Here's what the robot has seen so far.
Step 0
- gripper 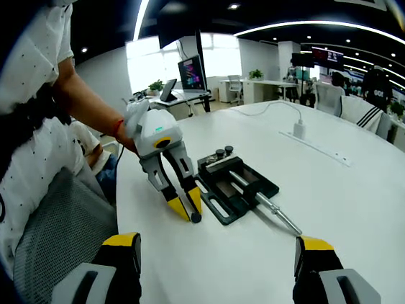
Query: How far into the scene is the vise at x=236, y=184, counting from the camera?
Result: 0.27 m
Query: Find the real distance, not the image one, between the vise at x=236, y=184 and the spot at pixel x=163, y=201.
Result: 0.15 m
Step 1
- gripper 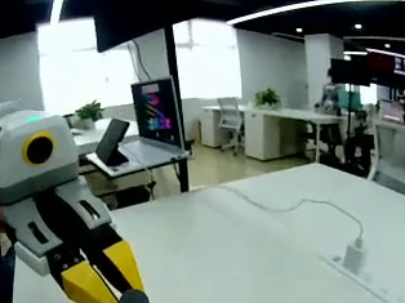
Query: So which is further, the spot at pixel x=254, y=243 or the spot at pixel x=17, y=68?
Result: The spot at pixel x=17, y=68
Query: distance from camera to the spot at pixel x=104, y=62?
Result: 4.16 m
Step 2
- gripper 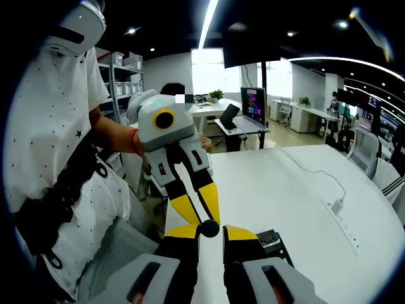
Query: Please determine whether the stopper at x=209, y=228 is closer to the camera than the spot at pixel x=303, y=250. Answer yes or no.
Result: Yes
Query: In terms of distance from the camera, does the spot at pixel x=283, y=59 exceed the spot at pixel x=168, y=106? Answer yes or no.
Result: Yes
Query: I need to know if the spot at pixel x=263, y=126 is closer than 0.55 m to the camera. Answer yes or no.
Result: No
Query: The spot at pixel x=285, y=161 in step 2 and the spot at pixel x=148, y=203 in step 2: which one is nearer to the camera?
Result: The spot at pixel x=285, y=161 in step 2
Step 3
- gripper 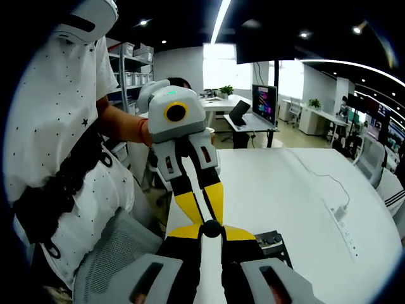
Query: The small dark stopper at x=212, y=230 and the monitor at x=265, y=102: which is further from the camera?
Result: The monitor
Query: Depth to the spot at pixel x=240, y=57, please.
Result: 0.77 m
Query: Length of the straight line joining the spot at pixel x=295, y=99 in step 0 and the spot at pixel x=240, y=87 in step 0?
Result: 1.56 m
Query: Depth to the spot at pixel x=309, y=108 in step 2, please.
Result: 2.92 m
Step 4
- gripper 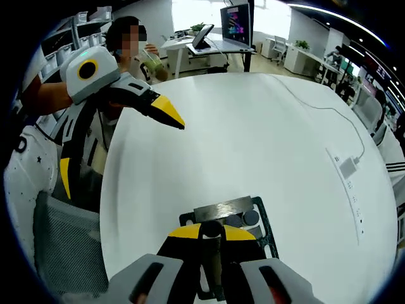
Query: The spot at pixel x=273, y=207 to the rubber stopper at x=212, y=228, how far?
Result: 0.14 m
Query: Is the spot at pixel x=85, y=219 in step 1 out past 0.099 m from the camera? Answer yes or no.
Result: Yes
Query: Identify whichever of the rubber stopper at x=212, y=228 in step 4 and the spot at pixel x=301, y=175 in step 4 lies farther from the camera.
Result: The spot at pixel x=301, y=175 in step 4
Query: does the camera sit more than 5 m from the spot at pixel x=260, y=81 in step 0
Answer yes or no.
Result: No
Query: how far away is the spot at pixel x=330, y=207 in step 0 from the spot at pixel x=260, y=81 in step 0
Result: 3.99 m
